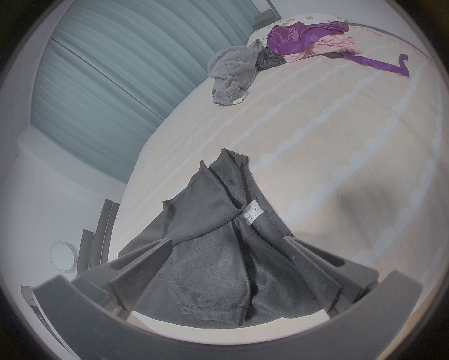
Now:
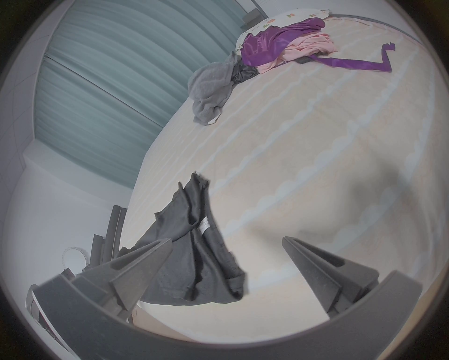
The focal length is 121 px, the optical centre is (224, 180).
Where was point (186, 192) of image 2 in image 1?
[214, 171]
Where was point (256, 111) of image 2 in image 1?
[297, 90]
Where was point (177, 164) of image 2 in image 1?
[190, 147]
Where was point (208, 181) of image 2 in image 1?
[247, 157]
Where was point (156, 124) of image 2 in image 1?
[157, 116]
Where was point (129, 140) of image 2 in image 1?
[127, 132]
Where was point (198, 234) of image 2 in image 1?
[244, 223]
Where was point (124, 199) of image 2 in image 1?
[117, 194]
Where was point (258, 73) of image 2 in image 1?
[285, 62]
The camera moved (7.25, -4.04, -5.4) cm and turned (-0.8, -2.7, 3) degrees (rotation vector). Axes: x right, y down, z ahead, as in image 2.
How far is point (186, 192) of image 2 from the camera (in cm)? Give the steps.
Match in image 1: (214, 171)
Lens distortion: small
With the camera's turn undone = (214, 171) rotated by (0.8, 2.7, -3) degrees = (219, 170)
Shift in x = 219 - 186 = 33 px
Pixels from centre = 219 - 224 = -5 px
Depth = (focal length * move right - pixels from centre * move ahead) / shift = (121 * 7.25 - (-5) * (-5.4)) / 33 = (877.25 - 27) / 33 = 850.25 / 33 = 25.8 cm
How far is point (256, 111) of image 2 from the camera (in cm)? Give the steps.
Match in image 1: (297, 90)
Lens distortion: too large to triangulate
Estimated depth: about 22.0 cm
